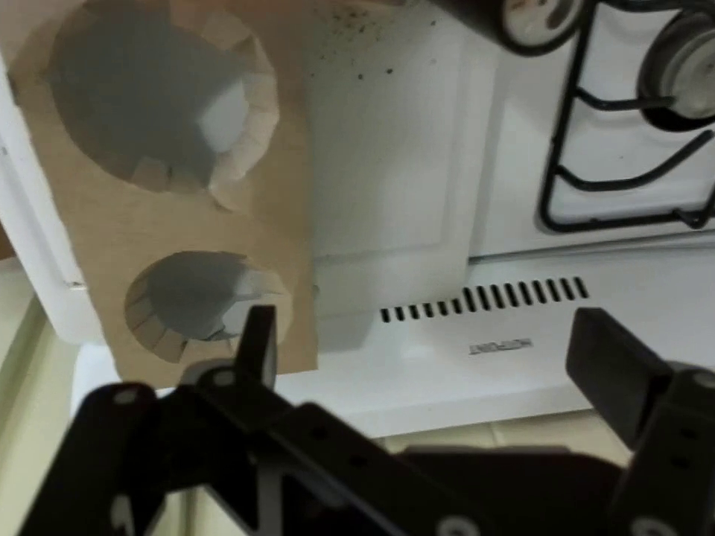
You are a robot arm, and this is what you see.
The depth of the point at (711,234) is 47 cm.
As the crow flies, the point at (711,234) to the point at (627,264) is 8 cm.
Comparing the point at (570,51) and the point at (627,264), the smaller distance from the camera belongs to the point at (570,51).
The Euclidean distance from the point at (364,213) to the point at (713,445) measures 26 cm.
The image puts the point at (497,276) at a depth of 43 cm.
